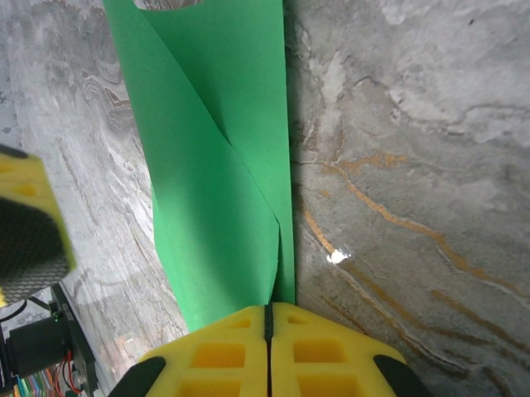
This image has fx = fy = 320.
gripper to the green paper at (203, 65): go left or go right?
Left
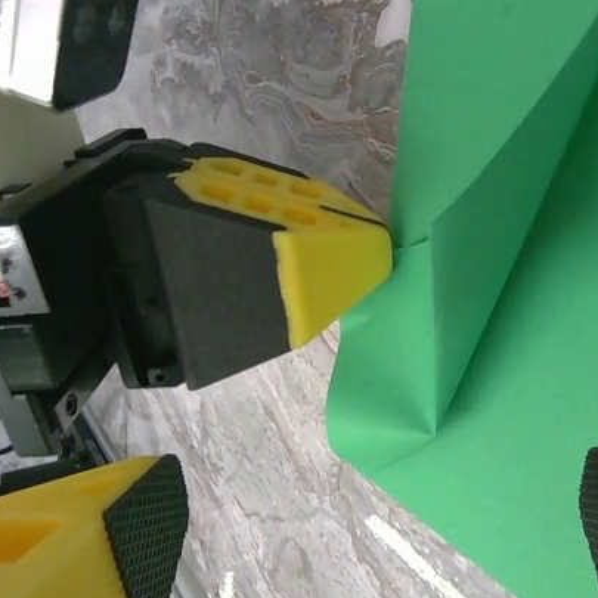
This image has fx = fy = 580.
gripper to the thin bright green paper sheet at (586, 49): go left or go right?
Right
